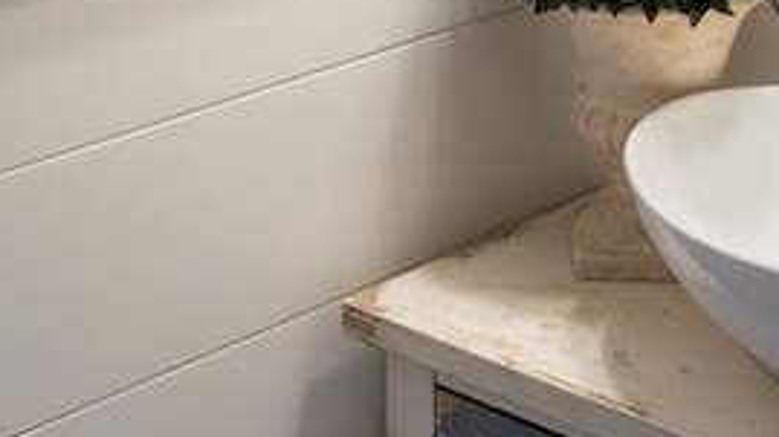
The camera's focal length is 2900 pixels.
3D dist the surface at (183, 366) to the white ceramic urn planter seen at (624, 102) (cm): 35
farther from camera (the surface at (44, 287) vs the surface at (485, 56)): surface at (485, 56)
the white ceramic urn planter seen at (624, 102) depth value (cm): 199
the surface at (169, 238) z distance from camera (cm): 187
